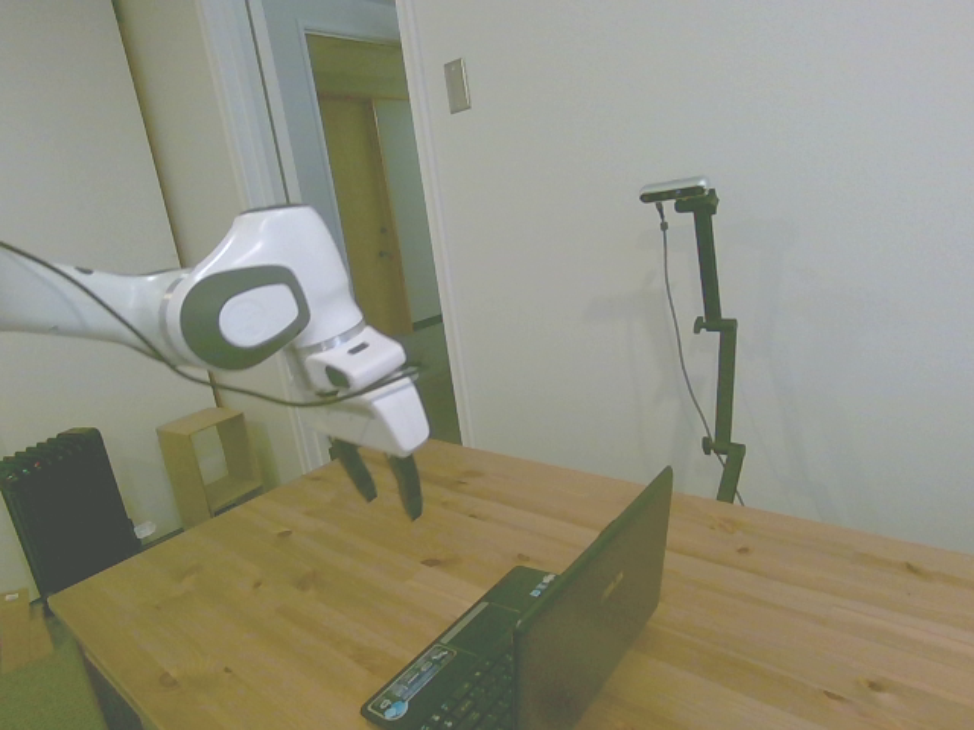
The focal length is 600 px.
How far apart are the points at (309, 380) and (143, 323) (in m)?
0.156
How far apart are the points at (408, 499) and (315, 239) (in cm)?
28.4
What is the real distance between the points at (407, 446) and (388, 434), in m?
0.023
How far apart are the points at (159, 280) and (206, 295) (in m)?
0.108
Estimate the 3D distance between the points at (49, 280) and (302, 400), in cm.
26.9
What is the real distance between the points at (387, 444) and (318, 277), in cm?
17.5
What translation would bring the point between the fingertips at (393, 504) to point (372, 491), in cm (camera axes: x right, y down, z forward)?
-3.0, -0.9, 2.6
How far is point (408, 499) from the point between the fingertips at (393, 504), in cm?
5.9
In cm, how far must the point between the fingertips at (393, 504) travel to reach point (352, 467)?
6.4
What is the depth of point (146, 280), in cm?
56.1
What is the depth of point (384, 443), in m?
0.599
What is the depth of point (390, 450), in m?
0.613
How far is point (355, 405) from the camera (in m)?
0.611
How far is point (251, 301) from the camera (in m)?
0.502
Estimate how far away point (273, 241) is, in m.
0.534
